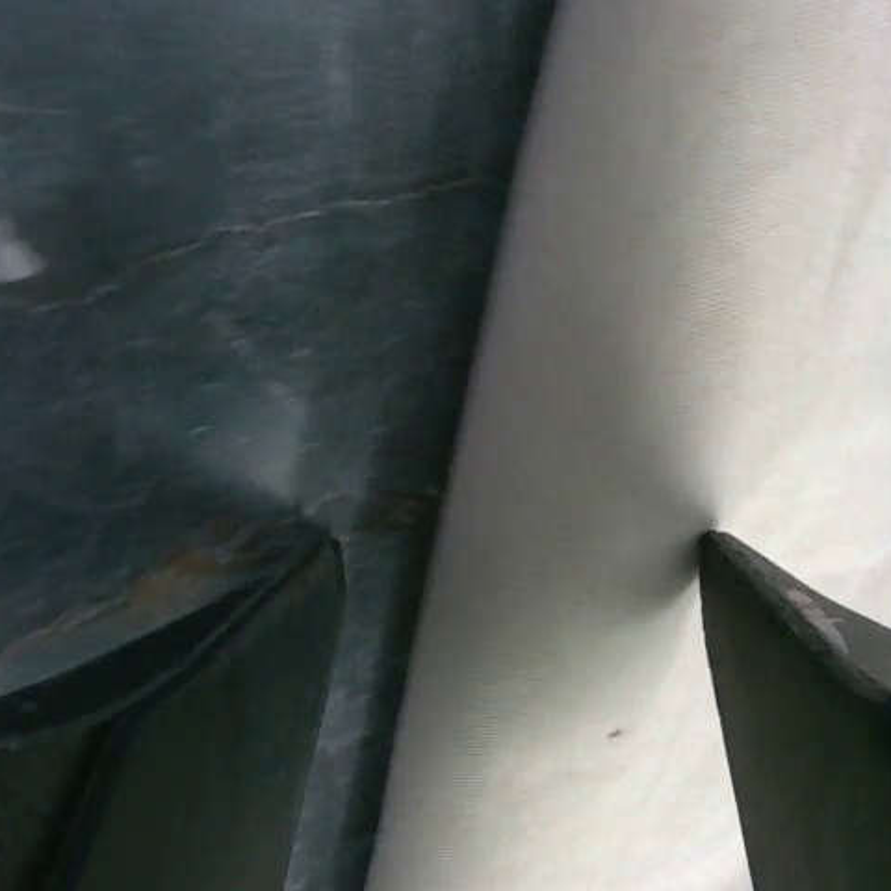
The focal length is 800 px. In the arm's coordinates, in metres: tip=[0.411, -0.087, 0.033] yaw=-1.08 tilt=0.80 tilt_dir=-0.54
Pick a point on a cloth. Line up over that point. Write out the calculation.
Cloth: pixel (838, 190)
Where the gripper would land: (514, 548)
Error right in the image ≈ 0.058 m
Error up in the image ≈ 0.060 m
Image right, in the arm's axes = (cos(yaw), sin(yaw)) = (cos(-1.08), sin(-1.08)) = (0.471, -0.882)
Image up, in the arm's axes = (-sin(yaw), cos(yaw)) = (0.882, 0.471)
Move = error right · image right + error up · image up = 0.058 · (0.471, -0.882) + 0.060 · (0.882, 0.471) = (0.080, -0.023) m
Target = tip + move = (0.411, -0.087) + (0.080, -0.023) = (0.491, -0.110) m
Length of the move = √(0.080² + (-0.023)²) = 0.083 m
Lined up to begin with (within 0.02 m)? 0.083 ≥ 0.02, so no
